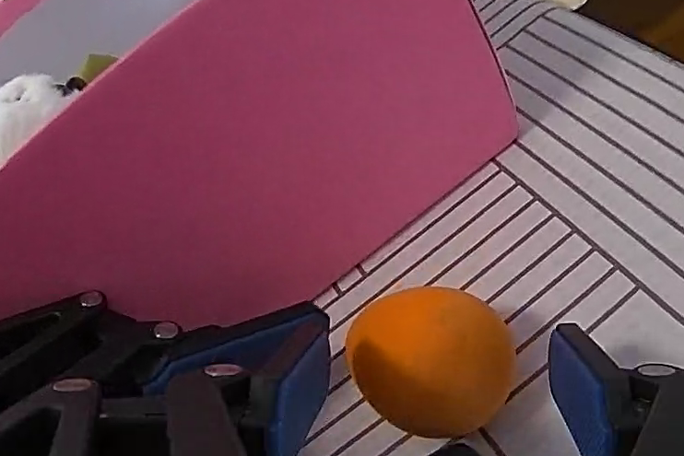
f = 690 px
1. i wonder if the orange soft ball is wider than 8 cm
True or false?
False.
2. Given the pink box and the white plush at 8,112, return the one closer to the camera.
The pink box is nearer.
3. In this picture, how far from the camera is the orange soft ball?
15.4 cm.
